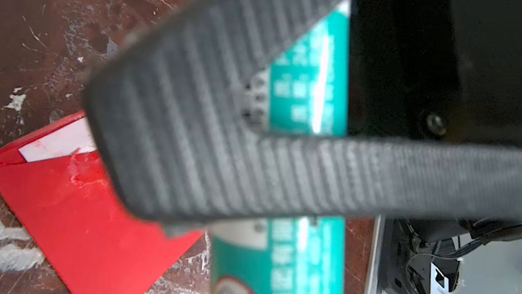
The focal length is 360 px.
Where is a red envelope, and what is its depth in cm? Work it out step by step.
Position in the image: (112, 254)
Edge pixels: (13, 141), (153, 284)
Size in the image = sqrt((153 - 13)^2 + (284 - 141)^2) = 200 px
True size ≈ 11.4 cm
Depth = focal length * true size / size in the image = 360 * 11.4 / 200 = 20.5 cm
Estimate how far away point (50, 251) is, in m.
0.200
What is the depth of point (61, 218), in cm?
20.9
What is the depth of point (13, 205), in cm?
19.7
